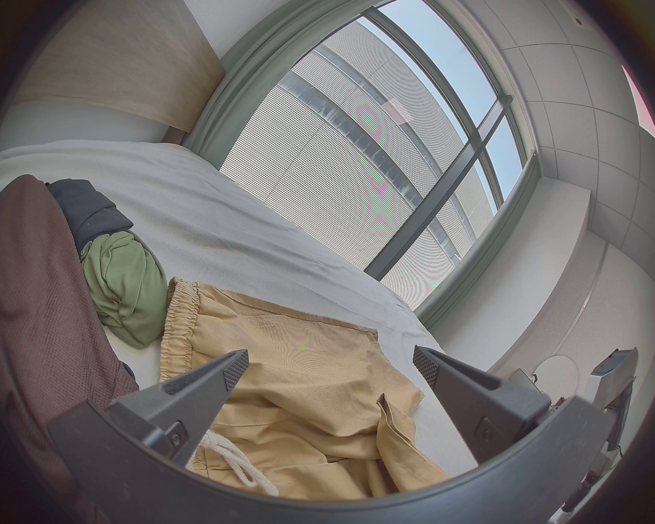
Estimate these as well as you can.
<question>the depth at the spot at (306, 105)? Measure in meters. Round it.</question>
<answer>0.86 meters</answer>
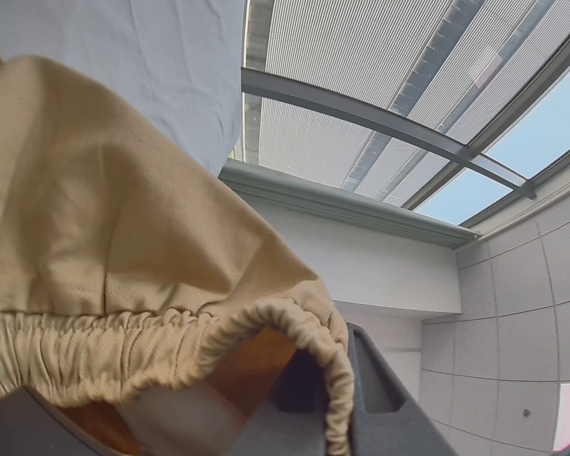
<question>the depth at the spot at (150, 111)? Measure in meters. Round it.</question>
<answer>0.56 meters</answer>
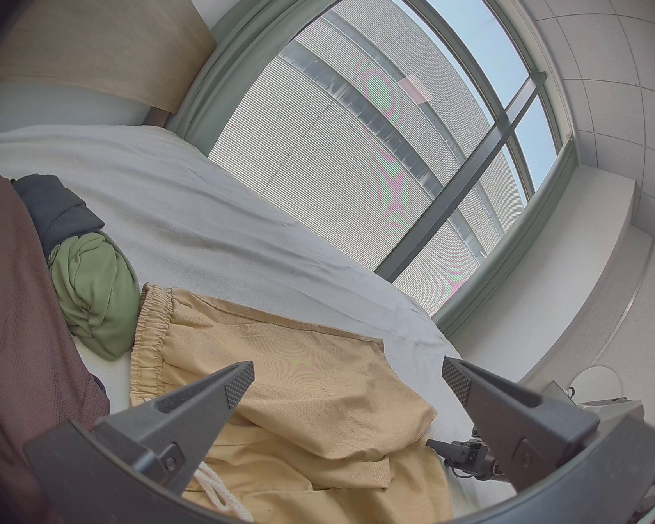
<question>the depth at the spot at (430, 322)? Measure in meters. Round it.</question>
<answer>1.23 meters</answer>
